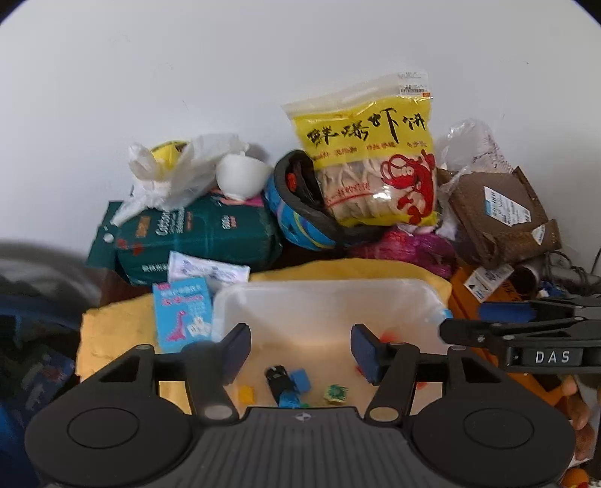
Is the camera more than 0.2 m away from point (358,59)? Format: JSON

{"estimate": true}

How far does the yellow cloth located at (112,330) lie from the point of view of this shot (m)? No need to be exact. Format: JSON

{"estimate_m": 0.33}

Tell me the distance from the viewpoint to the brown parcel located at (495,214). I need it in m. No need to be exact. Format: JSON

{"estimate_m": 0.42}

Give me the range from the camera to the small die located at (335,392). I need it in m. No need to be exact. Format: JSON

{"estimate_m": 0.35}

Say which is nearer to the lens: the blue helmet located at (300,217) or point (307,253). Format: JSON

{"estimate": "blue helmet located at (300,217)"}

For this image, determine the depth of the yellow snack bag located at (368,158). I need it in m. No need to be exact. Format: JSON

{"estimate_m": 0.44}

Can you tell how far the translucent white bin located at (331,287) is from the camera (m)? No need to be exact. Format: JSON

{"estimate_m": 0.31}

